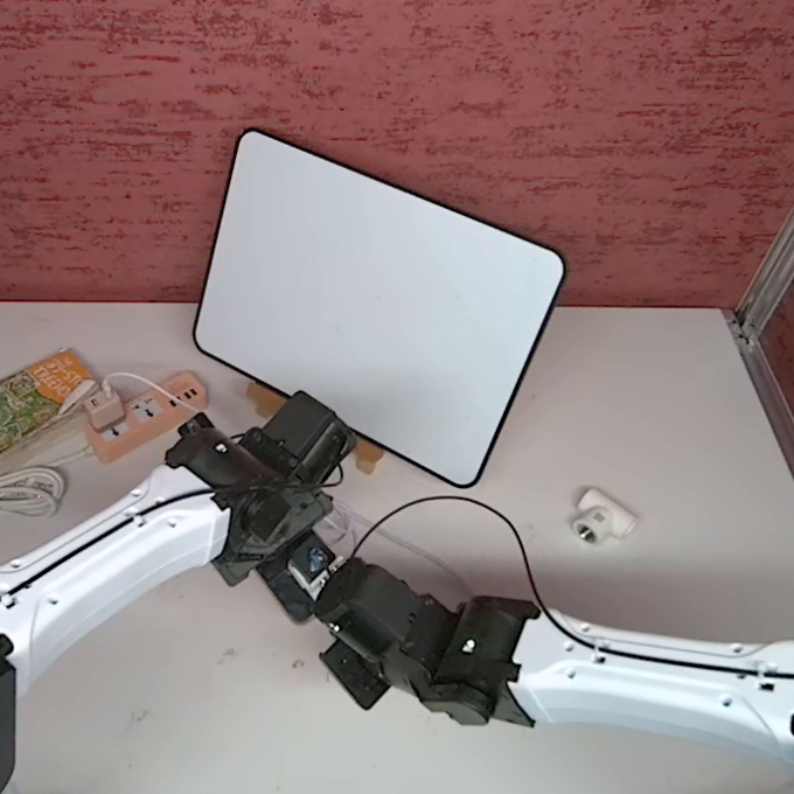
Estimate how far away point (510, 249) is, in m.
0.877
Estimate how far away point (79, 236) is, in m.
1.173
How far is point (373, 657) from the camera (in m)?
0.643
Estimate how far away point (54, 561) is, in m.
0.498
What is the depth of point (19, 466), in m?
1.048
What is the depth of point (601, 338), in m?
1.235
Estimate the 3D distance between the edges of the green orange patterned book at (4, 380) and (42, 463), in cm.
13.4
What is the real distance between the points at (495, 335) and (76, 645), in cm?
55.0
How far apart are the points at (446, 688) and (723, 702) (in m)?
0.183
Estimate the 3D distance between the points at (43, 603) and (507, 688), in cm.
30.3
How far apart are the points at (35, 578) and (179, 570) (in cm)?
10.4
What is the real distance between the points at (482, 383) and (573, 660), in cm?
41.8
